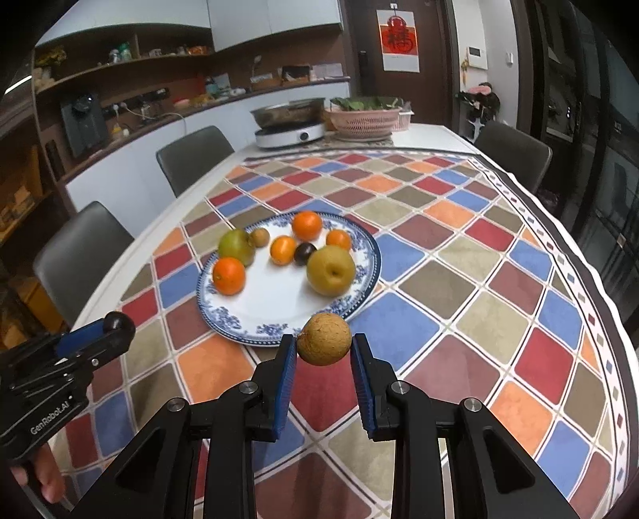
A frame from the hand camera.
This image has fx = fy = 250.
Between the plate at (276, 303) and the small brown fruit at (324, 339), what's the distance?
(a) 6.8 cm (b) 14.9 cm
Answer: (b) 14.9 cm
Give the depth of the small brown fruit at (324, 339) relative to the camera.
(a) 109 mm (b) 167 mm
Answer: (a) 109 mm
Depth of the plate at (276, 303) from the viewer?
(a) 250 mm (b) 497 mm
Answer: (a) 250 mm
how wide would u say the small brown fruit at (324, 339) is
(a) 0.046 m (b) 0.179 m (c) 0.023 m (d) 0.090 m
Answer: (c) 0.023 m
